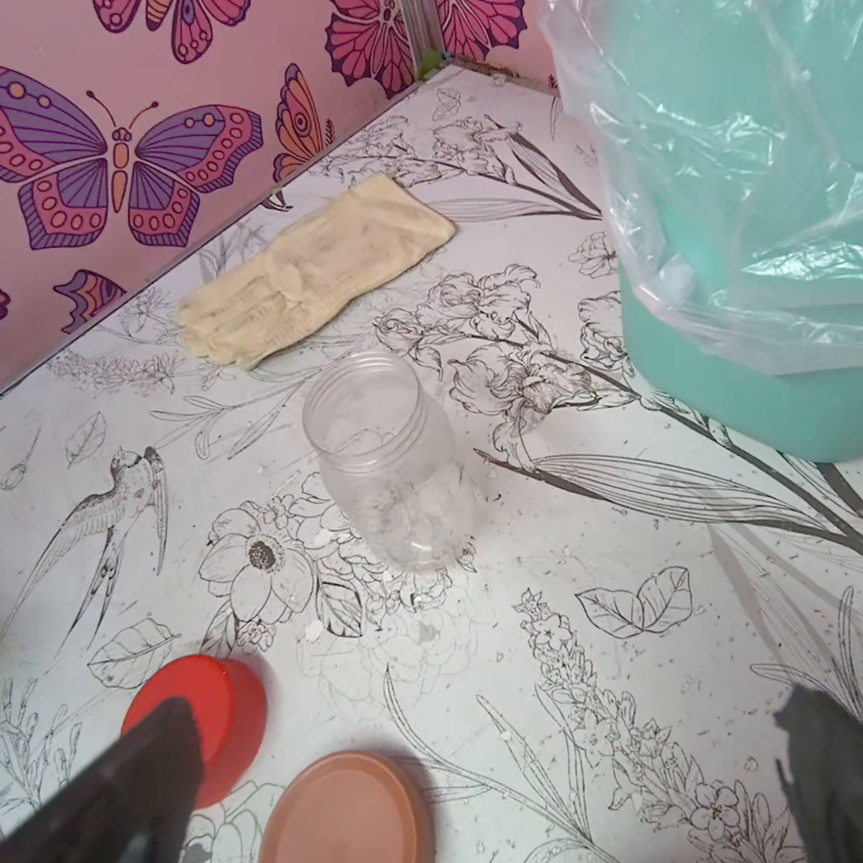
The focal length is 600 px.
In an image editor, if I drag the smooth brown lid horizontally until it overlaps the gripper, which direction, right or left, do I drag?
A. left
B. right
B
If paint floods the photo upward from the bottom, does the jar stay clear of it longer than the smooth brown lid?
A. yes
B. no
A
